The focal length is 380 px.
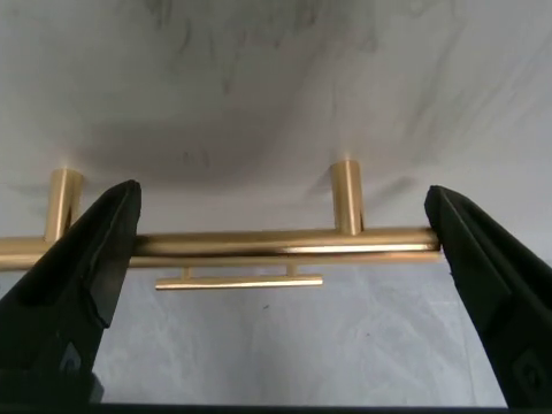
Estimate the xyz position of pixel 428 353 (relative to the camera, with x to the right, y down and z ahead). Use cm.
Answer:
(20.0, 19.3, 50.4)

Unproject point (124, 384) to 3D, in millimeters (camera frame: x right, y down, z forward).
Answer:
(-195, 229, 473)

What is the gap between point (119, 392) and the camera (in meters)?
0.470

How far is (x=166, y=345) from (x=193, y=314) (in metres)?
0.053

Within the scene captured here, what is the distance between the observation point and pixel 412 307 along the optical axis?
520 millimetres

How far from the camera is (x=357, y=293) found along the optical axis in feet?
1.711

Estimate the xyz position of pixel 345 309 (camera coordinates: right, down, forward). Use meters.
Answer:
(0.094, 0.139, 0.515)

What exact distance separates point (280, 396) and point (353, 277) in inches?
7.18

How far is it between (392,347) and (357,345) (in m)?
0.047

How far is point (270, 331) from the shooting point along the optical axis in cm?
50.2

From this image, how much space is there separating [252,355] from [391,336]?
0.613 feet

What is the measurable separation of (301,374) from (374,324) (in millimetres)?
117

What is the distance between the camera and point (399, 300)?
20.54 inches

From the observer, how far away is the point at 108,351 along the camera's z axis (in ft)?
1.578

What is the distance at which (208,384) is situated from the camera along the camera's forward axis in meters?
0.479

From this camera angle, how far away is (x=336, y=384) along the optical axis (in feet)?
1.595

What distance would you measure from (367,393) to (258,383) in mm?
140

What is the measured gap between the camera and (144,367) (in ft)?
1.579
